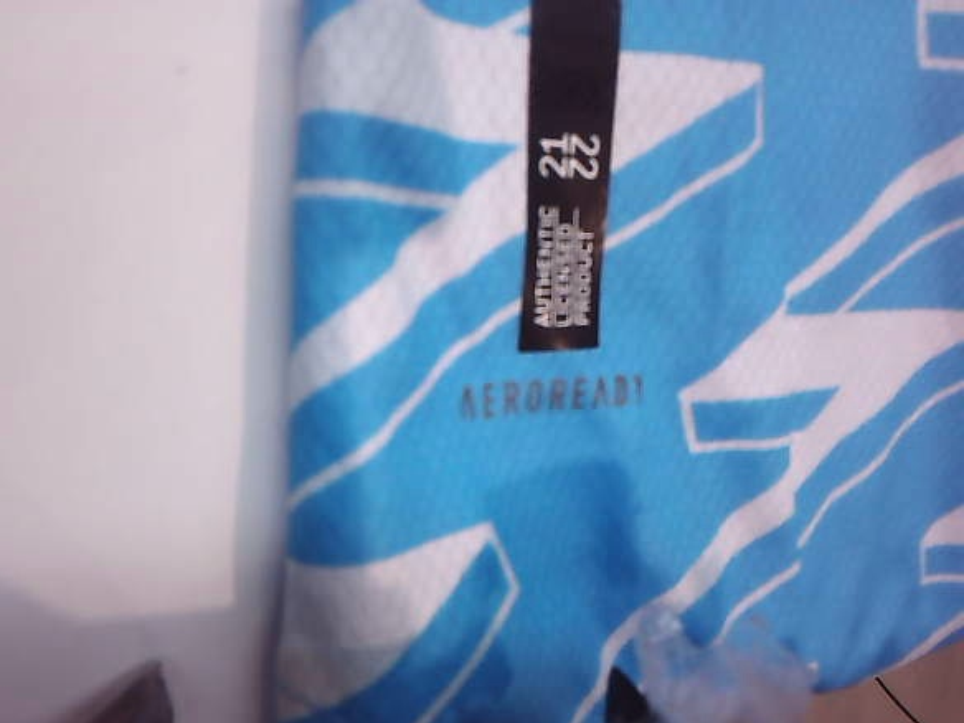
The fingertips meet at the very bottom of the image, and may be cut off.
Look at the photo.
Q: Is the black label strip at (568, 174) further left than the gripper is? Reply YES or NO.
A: NO
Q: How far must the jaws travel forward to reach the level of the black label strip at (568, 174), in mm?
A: roughly 51 millimetres
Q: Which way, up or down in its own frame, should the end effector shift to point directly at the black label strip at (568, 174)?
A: up
